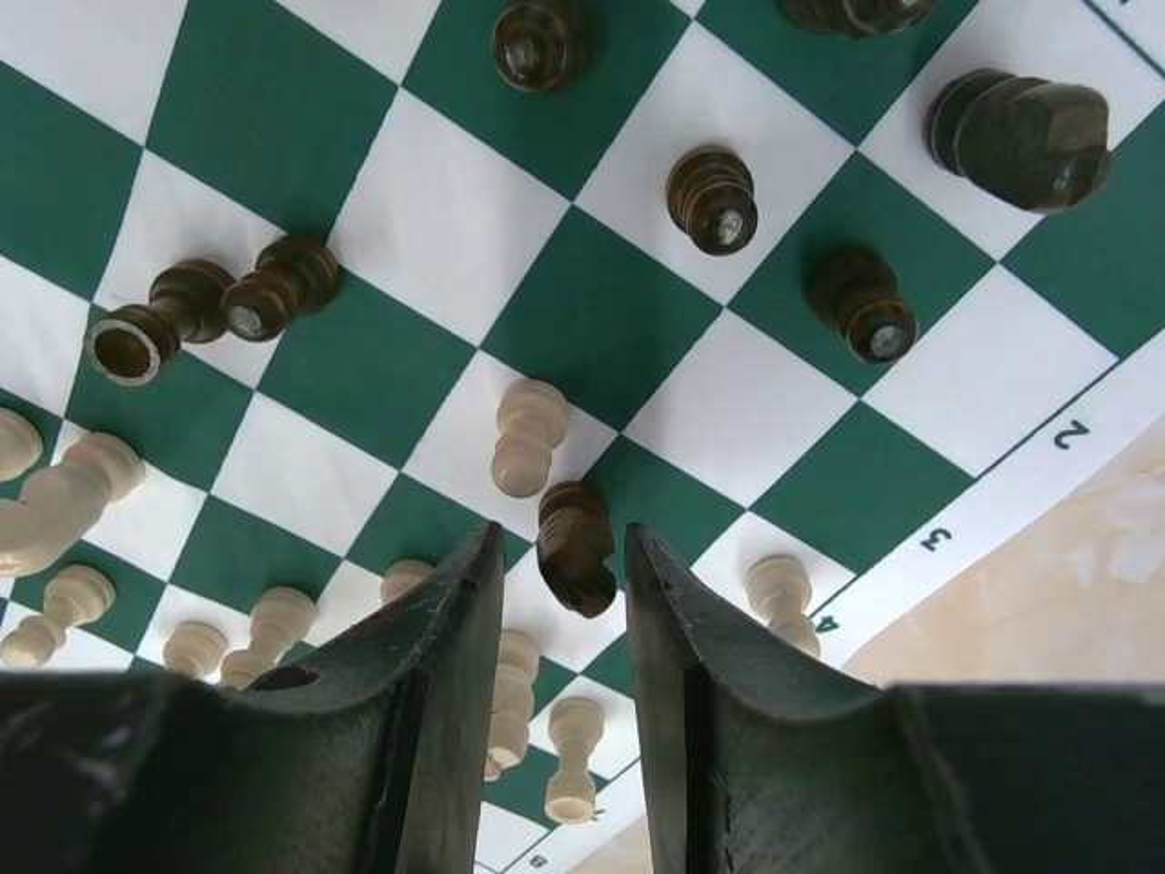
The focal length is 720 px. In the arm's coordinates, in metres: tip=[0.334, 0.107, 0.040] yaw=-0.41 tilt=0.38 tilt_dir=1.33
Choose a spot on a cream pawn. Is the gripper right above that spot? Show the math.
Cream pawn: pixel (523, 439)
Going straight down, the gripper lands at: (564, 539)
Gap right in the image ≈ -0.008 m
Gap up in the image ≈ 0.021 m
Image right, in the arm's axes = (cos(yaw), sin(yaw)) = (cos(-0.41), sin(-0.41)) = (0.917, -0.399)
Image up, in the arm's axes = (-sin(yaw), cos(yaw)) = (0.399, 0.917)
Move = gap right · image right + gap up · image up = -0.008 · (0.917, -0.399) + 0.021 · (0.399, 0.917) = (0.001, 0.022) m
New position = tip + move = (0.334, 0.107) + (0.001, 0.022) = (0.335, 0.129) m
Length of the move = √(0.001² + 0.022²) = 0.022 m
Lined up (within 0.02 m)? 0.022 ≥ 0.02, so no
